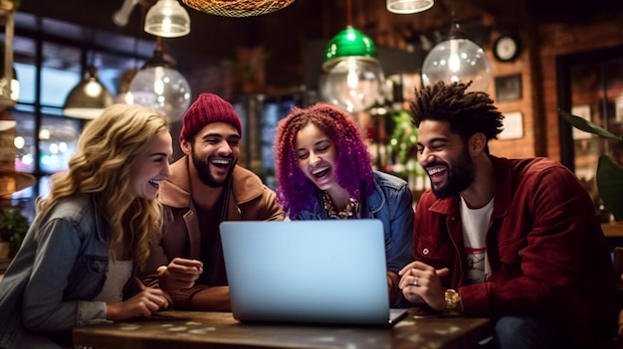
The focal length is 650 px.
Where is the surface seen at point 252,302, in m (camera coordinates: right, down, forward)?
(-0.14, 0.30, 1.54)

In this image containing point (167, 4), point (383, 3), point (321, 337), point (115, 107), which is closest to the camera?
point (321, 337)

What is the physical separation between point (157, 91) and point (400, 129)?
2108mm

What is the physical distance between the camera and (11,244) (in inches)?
116

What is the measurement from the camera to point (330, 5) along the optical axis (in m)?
7.55

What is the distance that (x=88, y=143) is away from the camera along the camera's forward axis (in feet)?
6.13

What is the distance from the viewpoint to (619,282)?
93.0 inches

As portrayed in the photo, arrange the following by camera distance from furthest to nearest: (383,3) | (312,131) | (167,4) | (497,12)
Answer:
(383,3), (497,12), (167,4), (312,131)

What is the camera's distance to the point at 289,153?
2350 millimetres

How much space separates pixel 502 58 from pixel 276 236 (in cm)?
502

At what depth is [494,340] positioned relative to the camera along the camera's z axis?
5.04 ft

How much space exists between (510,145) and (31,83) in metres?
4.69

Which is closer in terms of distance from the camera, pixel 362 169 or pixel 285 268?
pixel 285 268

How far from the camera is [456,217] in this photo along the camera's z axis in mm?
1960

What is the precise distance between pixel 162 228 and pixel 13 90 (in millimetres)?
1021

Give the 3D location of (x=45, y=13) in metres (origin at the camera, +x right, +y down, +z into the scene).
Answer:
(-2.43, -1.47, 5.94)

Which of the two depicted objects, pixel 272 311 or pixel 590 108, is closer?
pixel 272 311

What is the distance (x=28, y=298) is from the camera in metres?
1.66

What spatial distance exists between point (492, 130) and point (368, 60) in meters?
1.95

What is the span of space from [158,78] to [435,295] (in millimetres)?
2873

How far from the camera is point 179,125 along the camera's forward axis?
733cm

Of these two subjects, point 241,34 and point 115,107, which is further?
point 241,34

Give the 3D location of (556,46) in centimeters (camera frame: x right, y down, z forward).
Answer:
(222, -116, 590)
